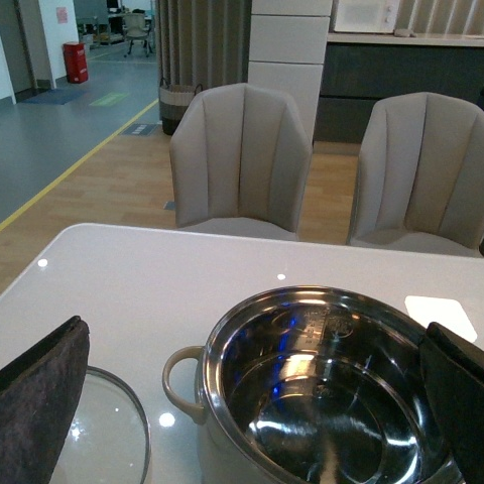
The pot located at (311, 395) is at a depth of 44.8 centimeters.
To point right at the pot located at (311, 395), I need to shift 9.9 centimeters right and 29.8 centimeters down.
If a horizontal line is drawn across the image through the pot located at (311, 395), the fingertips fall above it.
